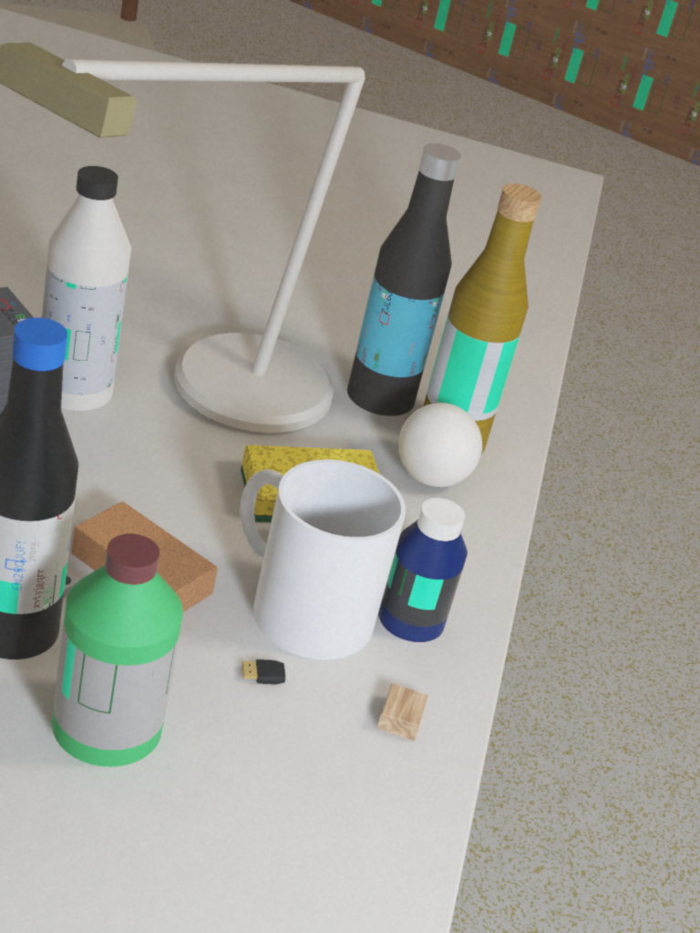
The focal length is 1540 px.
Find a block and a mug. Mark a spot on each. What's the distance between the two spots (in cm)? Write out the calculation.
Block: at (402, 712), depth ≈ 100.0 cm
Mug: at (316, 568), depth ≈ 100.1 cm
Difference across the image ≈ 10.9 cm
Depth difference = 100.1 − 100.0 = 0.1 cm
Straight-line distance = √(difference across the image² + depth difference²) = √(10.9² + 0.1²) = 10.9 cm
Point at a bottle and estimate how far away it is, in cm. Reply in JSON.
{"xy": [35, 492], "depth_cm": 91.1}
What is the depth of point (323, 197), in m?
1.220
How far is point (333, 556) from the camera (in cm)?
99.3
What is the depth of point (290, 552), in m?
1.006
